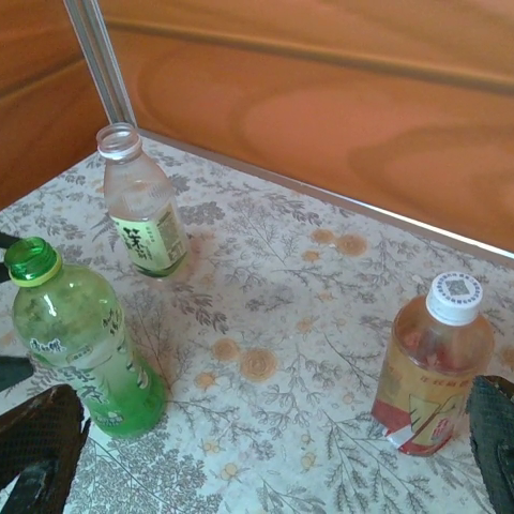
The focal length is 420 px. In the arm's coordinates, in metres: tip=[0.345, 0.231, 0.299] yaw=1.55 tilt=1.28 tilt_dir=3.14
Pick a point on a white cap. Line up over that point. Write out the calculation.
White cap: pixel (455, 295)
Going straight down, the gripper lands: below the picture
Gap right in the picture ≈ 0.101 m
Gap up in the picture ≈ 0.115 m
Picture right, in the arm's axes = (cos(yaw), sin(yaw)) = (cos(1.55), sin(1.55)) = (0.021, 1.000)
Picture up, in the arm's axes = (-sin(yaw), cos(yaw)) = (-1.000, 0.021)
Move = gap right × picture right + gap up × picture up = 0.101 × (0.021, 1.000) + 0.115 × (-1.000, 0.021) = (-0.113, 0.103) m
Target = tip + move = (0.345, 0.231) + (-0.113, 0.103) = (0.232, 0.334) m
Length of the move = √((-0.113)² + 0.103²) = 0.153 m
Already lined up (within 0.02 m)? 0.153 ≥ 0.02, so no
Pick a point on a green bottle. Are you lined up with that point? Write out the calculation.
Green bottle: pixel (67, 316)
Going straight down, the gripper lands: below the picture
Gap right in the picture ≈ -0.140 m
Gap up in the picture ≈ 0.121 m
Picture right, in the arm's axes = (cos(yaw), sin(yaw)) = (cos(1.55), sin(1.55)) = (0.021, 1.000)
Picture up, in the arm's axes = (-sin(yaw), cos(yaw)) = (-1.000, 0.021)
Move = gap right × picture right + gap up × picture up = -0.140 × (0.021, 1.000) + 0.121 × (-1.000, 0.021) = (-0.124, -0.137) m
Target = tip + move = (0.345, 0.231) + (-0.124, -0.137) = (0.221, 0.094) m
Length of the move = √((-0.124)² + (-0.137)²) = 0.185 m
Lined up (within 0.02 m)? 0.185 ≥ 0.02, so no
